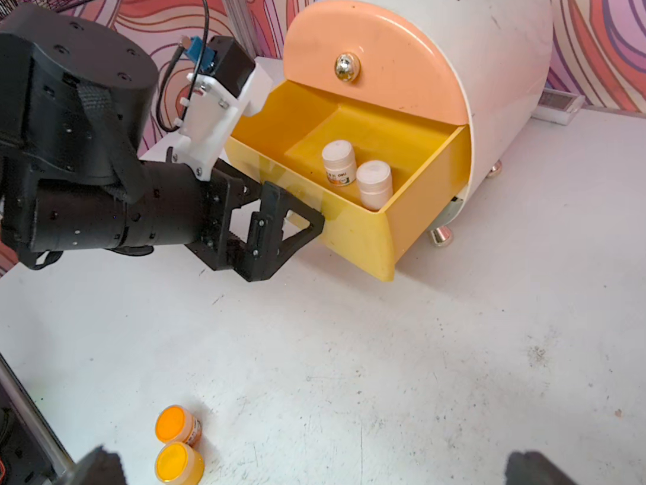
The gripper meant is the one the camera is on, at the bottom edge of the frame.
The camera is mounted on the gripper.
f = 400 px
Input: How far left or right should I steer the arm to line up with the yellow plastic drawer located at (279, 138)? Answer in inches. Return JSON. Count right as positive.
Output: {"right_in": -2.2}
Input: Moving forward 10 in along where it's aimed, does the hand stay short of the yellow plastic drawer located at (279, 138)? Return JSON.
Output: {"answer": true}
